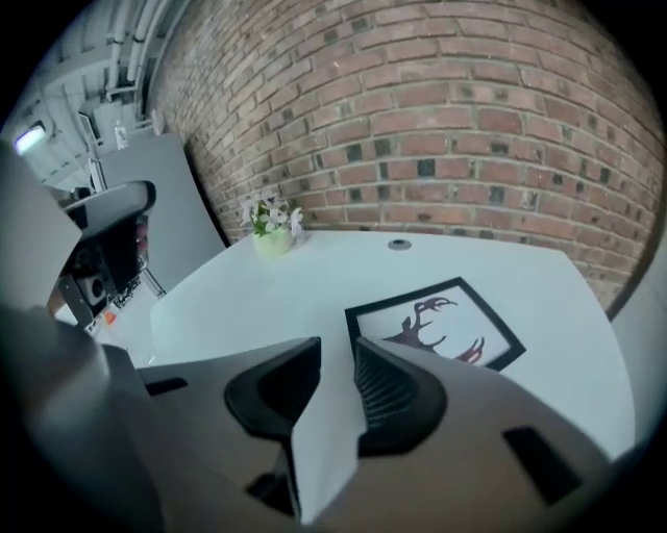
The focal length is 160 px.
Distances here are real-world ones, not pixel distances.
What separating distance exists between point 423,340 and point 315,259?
0.974ft

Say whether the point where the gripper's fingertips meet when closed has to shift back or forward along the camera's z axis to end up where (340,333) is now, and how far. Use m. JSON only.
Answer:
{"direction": "forward", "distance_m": 0.106}

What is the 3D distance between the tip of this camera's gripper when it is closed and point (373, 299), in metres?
0.16

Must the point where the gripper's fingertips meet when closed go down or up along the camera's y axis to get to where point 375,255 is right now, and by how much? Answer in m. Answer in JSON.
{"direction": "up", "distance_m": 0.071}

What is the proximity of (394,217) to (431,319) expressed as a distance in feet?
1.01

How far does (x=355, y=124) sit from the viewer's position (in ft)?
1.02

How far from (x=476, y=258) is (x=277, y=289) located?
0.43m

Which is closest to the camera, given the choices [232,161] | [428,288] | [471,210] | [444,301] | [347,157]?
[444,301]

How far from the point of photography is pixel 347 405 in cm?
13.3

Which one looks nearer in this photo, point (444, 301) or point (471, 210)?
point (444, 301)

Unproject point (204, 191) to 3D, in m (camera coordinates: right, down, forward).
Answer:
(-0.910, -0.488, 0.803)

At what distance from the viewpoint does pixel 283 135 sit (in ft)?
1.32

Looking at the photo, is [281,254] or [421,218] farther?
[281,254]

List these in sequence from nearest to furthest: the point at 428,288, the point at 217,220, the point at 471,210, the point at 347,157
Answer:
the point at 428,288, the point at 471,210, the point at 347,157, the point at 217,220

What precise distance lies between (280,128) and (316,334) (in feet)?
1.91

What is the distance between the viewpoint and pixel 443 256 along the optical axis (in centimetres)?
30.1

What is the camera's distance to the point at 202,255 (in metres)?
0.78

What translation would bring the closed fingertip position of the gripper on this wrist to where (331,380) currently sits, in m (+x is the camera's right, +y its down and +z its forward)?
(-0.003, 0.085, 0.053)

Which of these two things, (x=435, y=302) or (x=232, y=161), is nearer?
(x=435, y=302)

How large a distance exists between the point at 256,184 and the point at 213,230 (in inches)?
20.95

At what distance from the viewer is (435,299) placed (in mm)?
223

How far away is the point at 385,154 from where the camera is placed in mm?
333

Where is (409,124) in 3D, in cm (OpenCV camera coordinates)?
(15.4, -31.3, 26.5)

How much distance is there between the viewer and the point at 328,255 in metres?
0.40

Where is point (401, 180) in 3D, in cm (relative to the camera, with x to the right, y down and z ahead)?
(15.5, -20.9, 35.4)

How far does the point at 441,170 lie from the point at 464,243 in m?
0.18

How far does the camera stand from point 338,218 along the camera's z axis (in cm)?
50.8
